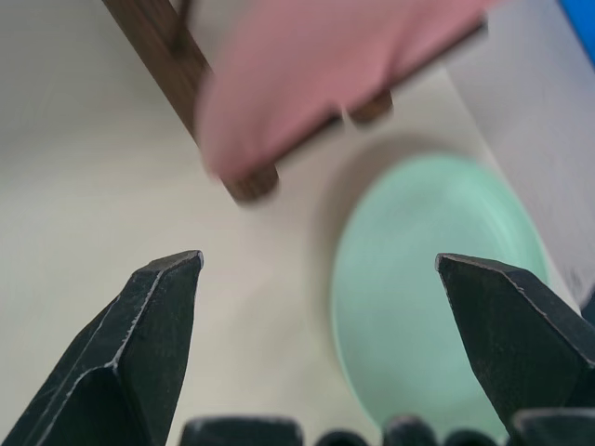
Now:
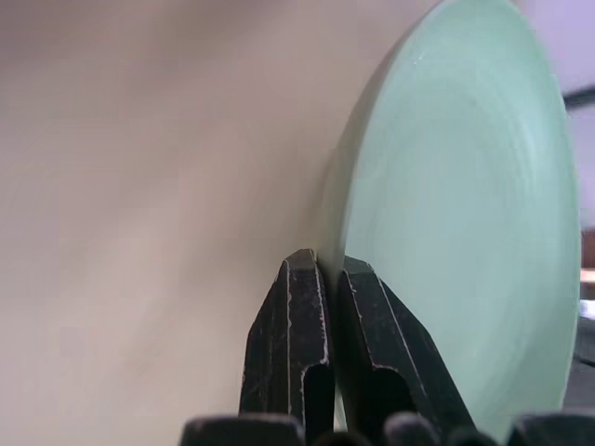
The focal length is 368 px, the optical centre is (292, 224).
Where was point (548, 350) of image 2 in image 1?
out of view
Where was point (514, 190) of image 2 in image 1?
out of view
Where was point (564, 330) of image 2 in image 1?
out of view
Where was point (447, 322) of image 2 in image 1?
out of view
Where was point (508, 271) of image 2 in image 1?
out of view
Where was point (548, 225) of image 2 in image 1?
out of view
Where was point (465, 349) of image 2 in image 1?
out of view
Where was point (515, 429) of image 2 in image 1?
on the gripper
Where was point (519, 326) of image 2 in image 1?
out of view
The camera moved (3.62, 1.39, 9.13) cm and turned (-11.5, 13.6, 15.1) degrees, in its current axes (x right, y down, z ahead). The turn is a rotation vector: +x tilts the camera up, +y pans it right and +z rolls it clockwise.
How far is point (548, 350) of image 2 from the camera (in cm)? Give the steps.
Same point in image 1: out of view, so can't triangulate
Depth by eye: about 18.2 cm
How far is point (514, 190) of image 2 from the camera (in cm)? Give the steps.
Same point in image 1: out of view, so can't triangulate
Depth by eye: about 18.0 cm
